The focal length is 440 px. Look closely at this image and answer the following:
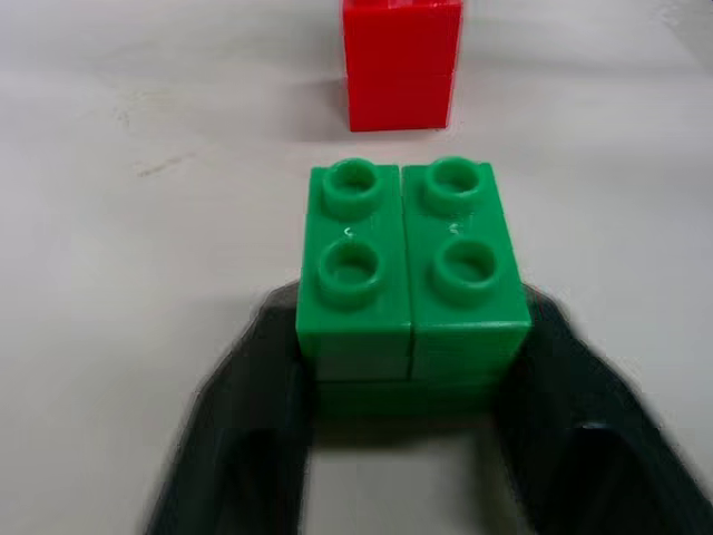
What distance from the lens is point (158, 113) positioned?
154 mm

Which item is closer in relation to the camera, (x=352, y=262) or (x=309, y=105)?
(x=352, y=262)

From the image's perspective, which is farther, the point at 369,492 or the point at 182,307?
the point at 182,307

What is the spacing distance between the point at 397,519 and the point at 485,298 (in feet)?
0.138

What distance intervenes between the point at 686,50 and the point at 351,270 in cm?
18.1

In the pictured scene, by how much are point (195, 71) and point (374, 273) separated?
143mm

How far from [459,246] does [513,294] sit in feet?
0.036

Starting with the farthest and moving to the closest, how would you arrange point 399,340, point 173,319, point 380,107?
point 380,107, point 173,319, point 399,340

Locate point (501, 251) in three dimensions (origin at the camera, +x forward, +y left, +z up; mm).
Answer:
(68, -22, 3)

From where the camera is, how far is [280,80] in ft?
0.533

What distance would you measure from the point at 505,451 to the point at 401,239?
0.041m

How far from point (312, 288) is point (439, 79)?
8.9 cm

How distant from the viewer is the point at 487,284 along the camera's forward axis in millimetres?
65

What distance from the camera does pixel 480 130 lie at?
0.473 ft

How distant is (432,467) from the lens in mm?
79

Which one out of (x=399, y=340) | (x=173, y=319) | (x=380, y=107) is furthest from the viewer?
(x=380, y=107)

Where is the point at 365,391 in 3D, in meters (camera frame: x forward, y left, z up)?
(0.081, -0.002, -0.023)

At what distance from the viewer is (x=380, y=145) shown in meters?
0.140

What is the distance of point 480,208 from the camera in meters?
0.077

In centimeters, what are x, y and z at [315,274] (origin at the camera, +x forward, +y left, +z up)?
(7.0, 0.7, -0.1)

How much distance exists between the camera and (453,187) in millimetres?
81

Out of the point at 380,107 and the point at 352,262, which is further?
the point at 380,107

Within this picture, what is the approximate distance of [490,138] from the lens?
0.466 ft
